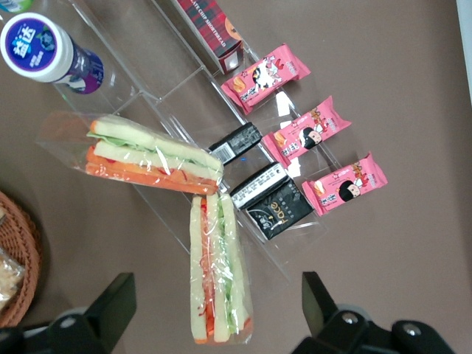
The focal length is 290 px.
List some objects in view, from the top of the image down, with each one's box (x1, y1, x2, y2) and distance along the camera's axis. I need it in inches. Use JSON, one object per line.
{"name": "clear plastic organizer", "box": [30, 0, 340, 280], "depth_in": 18.5}
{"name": "red plaid box", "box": [173, 0, 243, 74], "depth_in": 14.1}
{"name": "blue white-capped bottle", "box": [0, 13, 104, 94], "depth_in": 9.6}
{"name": "pink snack packet", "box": [221, 44, 310, 114], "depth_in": 16.1}
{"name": "pink snack packet", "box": [263, 96, 351, 168], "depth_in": 16.2}
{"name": "wrapped sandwich", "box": [85, 115, 223, 195], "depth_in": 9.6}
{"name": "black snack package", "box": [209, 122, 262, 165], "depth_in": 13.2}
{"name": "pink snack packet", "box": [302, 153, 388, 216], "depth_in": 16.5}
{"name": "black snack package", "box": [230, 162, 290, 210], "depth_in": 13.4}
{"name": "black snack package", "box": [247, 180, 313, 240], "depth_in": 14.3}
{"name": "brown wicker basket", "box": [0, 192, 42, 327], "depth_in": 18.0}
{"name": "wrapped sandwich", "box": [190, 194, 252, 344], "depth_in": 9.7}

